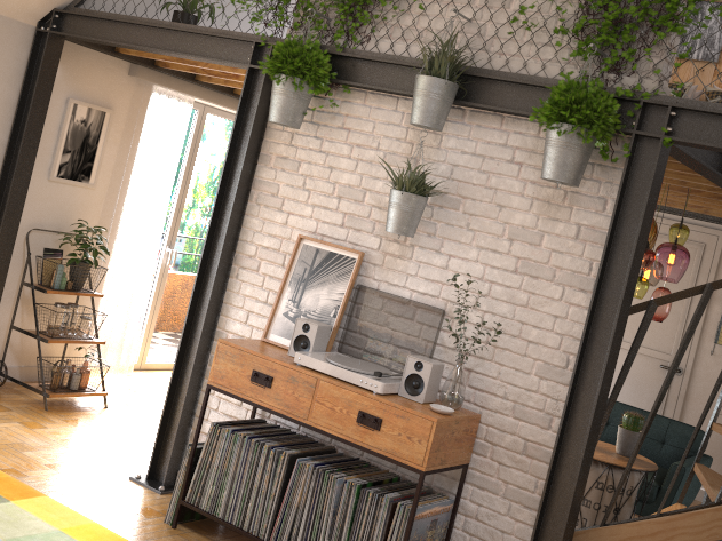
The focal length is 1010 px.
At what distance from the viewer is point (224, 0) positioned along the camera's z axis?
6950 millimetres

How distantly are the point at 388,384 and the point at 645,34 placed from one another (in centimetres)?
193

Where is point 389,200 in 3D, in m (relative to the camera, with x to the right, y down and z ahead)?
(0.14, -0.33, 4.80)

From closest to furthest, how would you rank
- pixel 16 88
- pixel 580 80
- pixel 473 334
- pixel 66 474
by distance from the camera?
pixel 580 80
pixel 473 334
pixel 66 474
pixel 16 88

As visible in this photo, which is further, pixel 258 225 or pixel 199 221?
pixel 199 221

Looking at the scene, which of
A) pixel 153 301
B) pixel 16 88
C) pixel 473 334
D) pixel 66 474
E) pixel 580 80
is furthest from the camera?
pixel 153 301

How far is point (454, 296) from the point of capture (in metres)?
4.84

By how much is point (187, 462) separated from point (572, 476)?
6.20 feet

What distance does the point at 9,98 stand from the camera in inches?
256

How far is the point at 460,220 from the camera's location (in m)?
4.85

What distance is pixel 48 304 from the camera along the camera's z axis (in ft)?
23.6

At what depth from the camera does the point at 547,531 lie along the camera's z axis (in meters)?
4.46

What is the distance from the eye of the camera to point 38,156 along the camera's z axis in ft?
22.3

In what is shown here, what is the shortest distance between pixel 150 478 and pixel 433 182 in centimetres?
230

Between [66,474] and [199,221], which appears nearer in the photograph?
[66,474]

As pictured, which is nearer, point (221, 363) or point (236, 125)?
point (221, 363)

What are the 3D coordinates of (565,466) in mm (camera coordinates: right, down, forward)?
(892, 849, 4441)

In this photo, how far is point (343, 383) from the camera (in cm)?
461

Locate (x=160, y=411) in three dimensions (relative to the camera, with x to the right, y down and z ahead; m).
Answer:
(-1.42, 0.99, 7.28)

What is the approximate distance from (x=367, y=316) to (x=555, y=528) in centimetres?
136

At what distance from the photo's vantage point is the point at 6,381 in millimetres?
7043

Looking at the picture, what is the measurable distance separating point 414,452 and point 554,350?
2.56 ft

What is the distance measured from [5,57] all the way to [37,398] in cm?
223
